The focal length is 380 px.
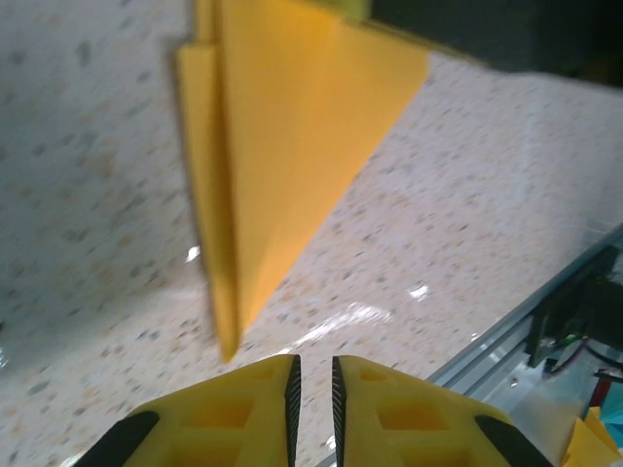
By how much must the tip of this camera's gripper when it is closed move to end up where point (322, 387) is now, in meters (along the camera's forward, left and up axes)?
(0.079, -0.004, -0.036)

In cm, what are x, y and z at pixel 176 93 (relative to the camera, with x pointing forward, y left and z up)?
(9.6, 3.4, 3.5)

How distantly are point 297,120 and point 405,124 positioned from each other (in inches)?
2.18

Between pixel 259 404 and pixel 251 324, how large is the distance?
69mm

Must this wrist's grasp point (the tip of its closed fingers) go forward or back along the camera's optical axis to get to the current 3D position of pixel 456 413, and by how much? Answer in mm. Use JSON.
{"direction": "back", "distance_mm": 30}

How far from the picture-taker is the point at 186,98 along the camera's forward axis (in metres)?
0.097

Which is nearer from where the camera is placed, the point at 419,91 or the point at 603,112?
the point at 419,91

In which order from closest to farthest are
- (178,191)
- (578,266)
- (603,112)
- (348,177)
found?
(178,191) < (348,177) < (603,112) < (578,266)

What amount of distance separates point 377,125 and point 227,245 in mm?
73

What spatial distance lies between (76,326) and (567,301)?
1.341 ft

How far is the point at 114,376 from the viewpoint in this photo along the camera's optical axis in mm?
108

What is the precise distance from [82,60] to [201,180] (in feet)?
0.126

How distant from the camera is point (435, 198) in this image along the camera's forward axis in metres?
0.184

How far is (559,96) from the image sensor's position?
23.8cm

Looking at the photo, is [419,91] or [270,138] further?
[419,91]

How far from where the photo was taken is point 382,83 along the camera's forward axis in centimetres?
13.9

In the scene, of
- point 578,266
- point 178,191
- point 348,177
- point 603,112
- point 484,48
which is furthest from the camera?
point 578,266

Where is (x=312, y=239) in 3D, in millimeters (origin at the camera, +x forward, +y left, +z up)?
(141, -1, -3)

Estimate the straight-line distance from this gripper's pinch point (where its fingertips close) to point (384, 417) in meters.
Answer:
0.027

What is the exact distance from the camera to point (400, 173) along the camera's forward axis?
162 millimetres

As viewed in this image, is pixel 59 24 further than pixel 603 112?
No

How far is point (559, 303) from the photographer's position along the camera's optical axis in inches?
13.80

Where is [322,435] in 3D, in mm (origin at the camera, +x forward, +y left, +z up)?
(184, -5, -99)

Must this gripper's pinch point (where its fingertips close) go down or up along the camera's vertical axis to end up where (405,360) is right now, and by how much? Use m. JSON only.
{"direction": "down", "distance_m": 0.038}

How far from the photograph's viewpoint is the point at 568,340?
0.371 m

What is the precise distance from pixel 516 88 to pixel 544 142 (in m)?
0.063

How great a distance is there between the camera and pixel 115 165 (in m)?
0.092
